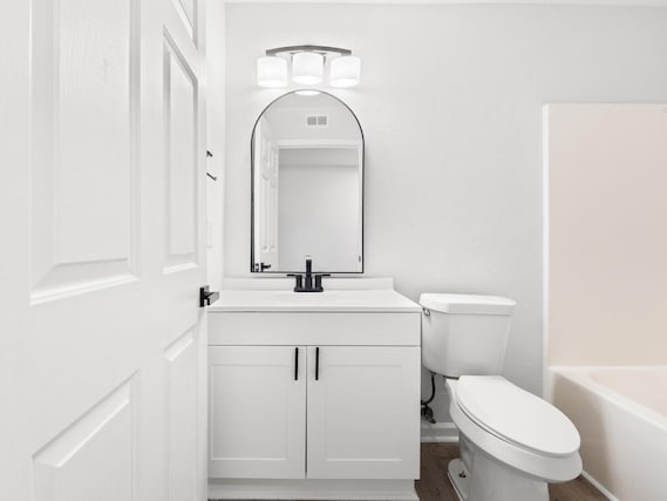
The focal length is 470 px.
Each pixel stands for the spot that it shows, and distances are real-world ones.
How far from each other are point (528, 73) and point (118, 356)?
2505 mm

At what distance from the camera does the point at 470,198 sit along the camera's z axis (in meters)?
2.47

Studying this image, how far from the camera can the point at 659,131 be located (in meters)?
2.45

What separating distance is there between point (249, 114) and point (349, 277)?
39.3 inches

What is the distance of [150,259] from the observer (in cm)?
78

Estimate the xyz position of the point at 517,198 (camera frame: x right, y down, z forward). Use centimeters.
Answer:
(96, -27, 248)

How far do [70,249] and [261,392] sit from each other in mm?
1447

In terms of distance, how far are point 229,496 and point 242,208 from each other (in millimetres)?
1333

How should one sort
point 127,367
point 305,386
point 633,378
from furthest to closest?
point 633,378
point 305,386
point 127,367

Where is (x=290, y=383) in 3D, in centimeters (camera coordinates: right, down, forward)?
(-17, 53, 184)

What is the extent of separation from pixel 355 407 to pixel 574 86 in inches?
78.6

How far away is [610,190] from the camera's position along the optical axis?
8.00 ft

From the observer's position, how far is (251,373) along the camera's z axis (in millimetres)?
1843

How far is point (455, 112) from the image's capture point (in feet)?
8.08

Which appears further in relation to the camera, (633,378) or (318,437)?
(633,378)

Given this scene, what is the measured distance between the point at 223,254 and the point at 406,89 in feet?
4.19

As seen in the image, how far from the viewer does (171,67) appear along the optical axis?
0.90m

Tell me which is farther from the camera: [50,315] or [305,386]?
[305,386]

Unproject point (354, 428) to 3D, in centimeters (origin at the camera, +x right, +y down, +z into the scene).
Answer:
(8, 71, 186)

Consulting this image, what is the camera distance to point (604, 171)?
95.7 inches

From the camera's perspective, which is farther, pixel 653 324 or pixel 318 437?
pixel 653 324

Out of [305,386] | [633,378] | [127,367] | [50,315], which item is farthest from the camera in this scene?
[633,378]

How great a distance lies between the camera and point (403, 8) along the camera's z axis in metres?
2.44
